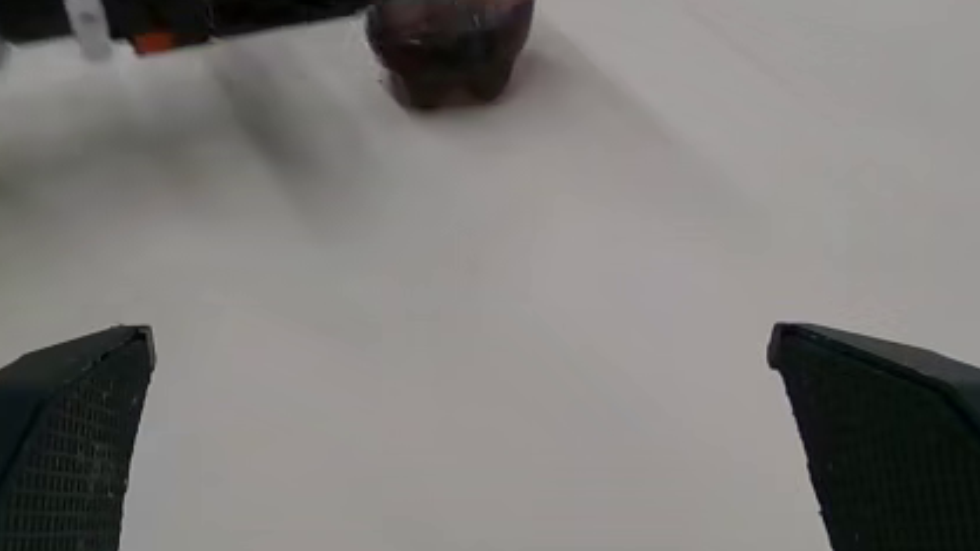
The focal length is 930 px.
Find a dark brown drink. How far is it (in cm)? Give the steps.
Pixel: (446, 38)
Edge pixels: (373, 47), (529, 29)
Size in the image = sqrt((529 - 373)^2 + (47 - 29)^2) = 157 px
Actual size: about 6.2 cm
Distance = focal length * actual size / size in the image = 930 * 6.2 / 157 = 36.7 cm
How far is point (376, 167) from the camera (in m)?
0.355
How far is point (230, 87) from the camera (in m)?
0.396
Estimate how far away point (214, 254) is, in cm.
33.2
